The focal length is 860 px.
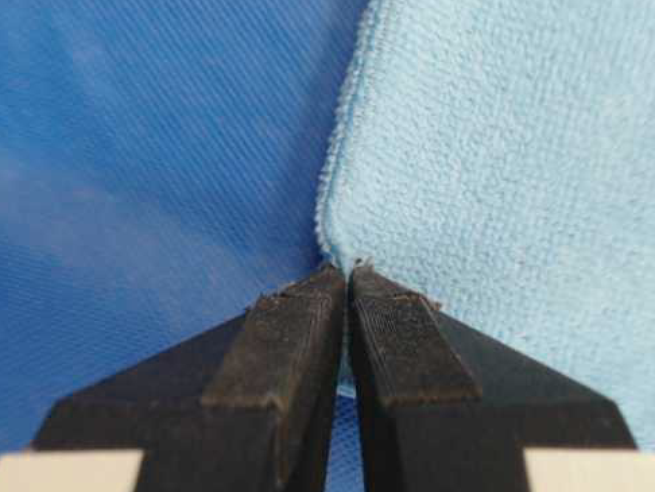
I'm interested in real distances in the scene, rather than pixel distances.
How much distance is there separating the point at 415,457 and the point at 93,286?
0.10m

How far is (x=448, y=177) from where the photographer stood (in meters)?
0.15

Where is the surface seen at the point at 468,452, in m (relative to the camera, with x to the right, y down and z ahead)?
(0.012, 0.018, 0.075)

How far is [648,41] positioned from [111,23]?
0.10m

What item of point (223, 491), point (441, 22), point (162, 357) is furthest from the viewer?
point (441, 22)

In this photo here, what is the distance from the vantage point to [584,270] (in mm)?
155

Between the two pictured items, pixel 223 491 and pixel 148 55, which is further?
pixel 148 55

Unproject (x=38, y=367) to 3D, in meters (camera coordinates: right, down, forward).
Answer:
(-0.054, 0.023, 0.159)

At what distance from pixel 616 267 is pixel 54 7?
0.11 meters

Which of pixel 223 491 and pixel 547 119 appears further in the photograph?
pixel 547 119

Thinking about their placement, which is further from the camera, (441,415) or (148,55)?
(148,55)

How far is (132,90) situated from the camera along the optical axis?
6.23 inches

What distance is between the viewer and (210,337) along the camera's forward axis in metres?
0.11

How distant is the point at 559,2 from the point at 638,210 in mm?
40

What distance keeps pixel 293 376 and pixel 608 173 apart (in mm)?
88

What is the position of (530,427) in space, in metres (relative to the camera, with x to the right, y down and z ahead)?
(0.019, 0.017, 0.079)

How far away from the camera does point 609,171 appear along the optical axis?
0.15 meters

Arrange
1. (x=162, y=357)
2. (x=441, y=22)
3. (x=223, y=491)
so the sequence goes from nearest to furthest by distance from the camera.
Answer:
(x=223, y=491) → (x=162, y=357) → (x=441, y=22)

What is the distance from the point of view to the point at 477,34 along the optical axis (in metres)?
0.15

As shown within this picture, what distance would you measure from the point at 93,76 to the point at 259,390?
93 millimetres

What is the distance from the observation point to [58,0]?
0.16 m

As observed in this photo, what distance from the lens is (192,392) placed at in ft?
0.28

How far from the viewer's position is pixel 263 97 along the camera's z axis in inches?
6.18
